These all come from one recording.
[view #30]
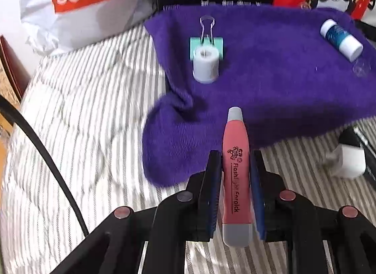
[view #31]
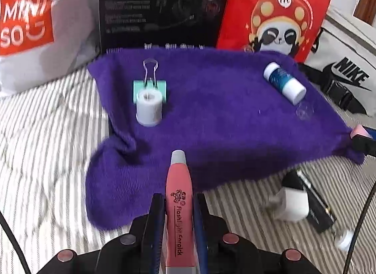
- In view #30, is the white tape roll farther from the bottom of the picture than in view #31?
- yes
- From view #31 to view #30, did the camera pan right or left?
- left
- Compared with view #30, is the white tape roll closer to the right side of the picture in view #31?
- no
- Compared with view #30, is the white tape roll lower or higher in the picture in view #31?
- lower
